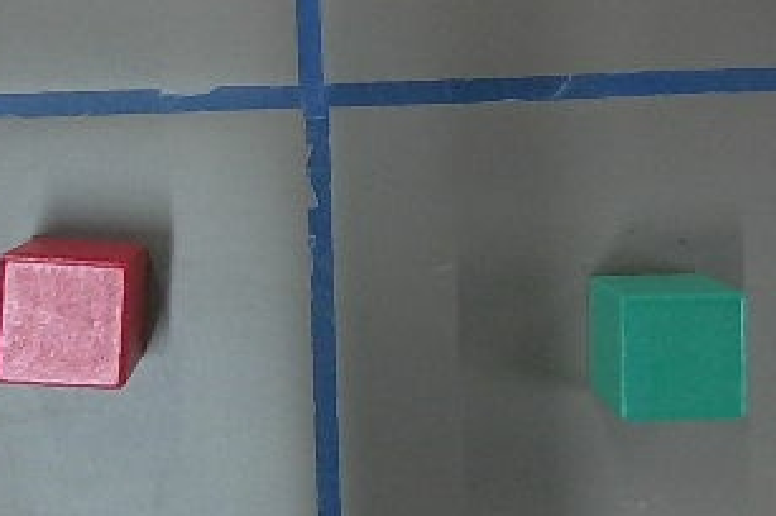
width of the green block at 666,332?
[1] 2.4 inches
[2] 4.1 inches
[1] 2.4 inches
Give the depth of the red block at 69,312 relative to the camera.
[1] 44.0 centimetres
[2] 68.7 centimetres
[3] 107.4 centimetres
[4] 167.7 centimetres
[1] 44.0 centimetres
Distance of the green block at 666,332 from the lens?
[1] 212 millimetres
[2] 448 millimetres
[2] 448 millimetres
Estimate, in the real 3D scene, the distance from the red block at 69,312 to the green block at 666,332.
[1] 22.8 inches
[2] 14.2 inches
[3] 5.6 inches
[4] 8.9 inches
[4] 8.9 inches
